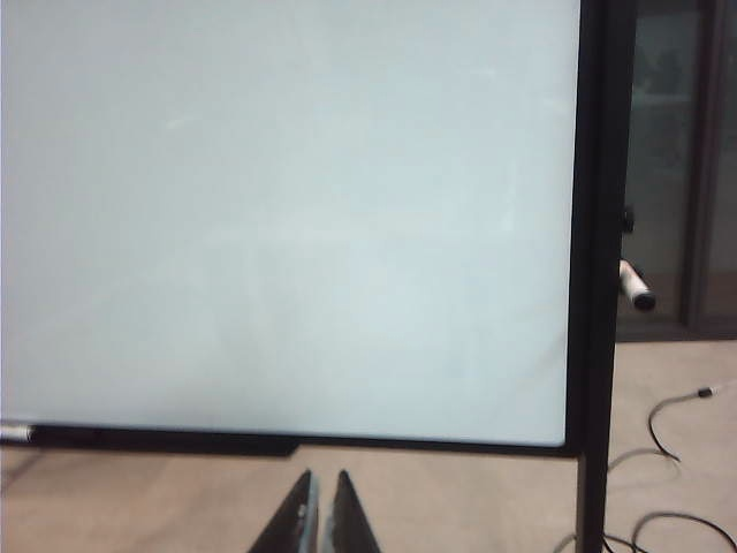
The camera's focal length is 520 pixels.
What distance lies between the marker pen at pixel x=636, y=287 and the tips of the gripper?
15 inches.
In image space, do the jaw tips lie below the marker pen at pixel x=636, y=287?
Yes.
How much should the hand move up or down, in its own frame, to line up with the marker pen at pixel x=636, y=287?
Down 6 inches.
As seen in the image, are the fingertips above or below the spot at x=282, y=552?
Above.
